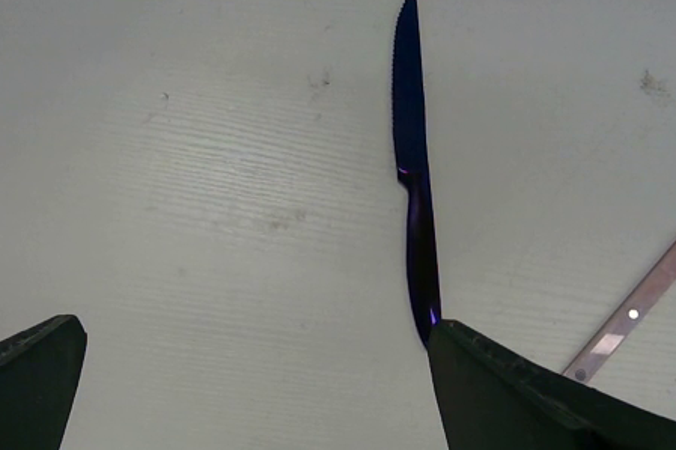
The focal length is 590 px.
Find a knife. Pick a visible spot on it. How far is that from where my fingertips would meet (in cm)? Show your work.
Where the fingertips would meet: pixel (254, 331), depth ≈ 14.9 cm
Knife: pixel (408, 69), depth ≈ 34.6 cm
Forward = object depth - fingertip depth = 34.6 - 14.9 = 19.7 cm
Right of the fingertips ≈ 8.3 cm
Down from the fingertips ≈ -13.1 cm
Straight-line distance = sqrt(forward^2 + right^2 + down^2) = sqrt(19.7^2 + 8.3^2 + (-13.1)^2) = 25.1 cm
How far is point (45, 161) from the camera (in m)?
0.348
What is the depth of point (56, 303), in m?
0.340
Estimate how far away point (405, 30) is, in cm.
34.8
